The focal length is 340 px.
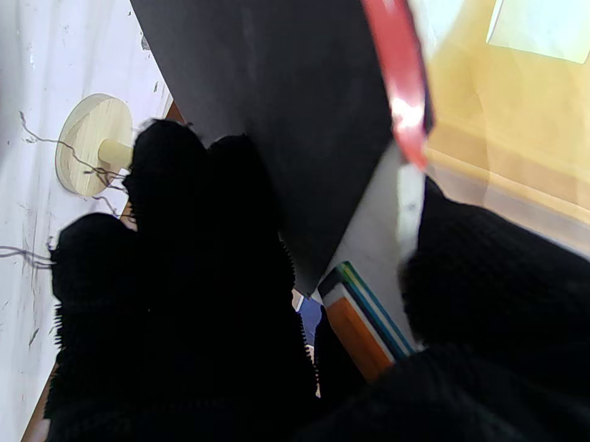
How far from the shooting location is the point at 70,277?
0.077 meters

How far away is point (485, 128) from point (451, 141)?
0.060m

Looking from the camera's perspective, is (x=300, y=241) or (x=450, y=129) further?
(x=450, y=129)

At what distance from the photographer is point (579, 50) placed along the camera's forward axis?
1.879ft

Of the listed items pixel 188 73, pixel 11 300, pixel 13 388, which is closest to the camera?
pixel 188 73

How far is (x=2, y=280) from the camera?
0.232m

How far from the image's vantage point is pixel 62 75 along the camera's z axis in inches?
8.62

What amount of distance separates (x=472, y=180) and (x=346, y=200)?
0.530m

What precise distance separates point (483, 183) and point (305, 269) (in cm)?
52.2

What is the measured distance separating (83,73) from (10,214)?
11.5 cm

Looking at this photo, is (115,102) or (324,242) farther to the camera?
(115,102)

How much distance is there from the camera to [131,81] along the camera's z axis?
1.011 ft

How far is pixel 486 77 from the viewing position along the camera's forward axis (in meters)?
0.557

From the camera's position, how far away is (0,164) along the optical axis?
0.195 m

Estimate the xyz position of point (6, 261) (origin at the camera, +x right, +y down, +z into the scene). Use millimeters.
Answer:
(-211, 30, 230)

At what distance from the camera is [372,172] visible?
0.218 feet

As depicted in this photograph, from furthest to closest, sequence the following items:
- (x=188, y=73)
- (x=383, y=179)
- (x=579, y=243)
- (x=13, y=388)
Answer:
1. (x=579, y=243)
2. (x=13, y=388)
3. (x=188, y=73)
4. (x=383, y=179)

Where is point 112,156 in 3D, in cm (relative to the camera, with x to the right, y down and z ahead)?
(-15.9, -5.6, 28.0)

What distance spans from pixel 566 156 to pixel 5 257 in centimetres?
72.1

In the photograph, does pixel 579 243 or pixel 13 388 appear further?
pixel 579 243

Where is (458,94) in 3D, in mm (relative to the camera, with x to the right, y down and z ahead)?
(258, -201, 550)

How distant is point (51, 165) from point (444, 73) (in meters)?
0.558

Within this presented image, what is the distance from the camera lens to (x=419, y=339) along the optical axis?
0.078 meters
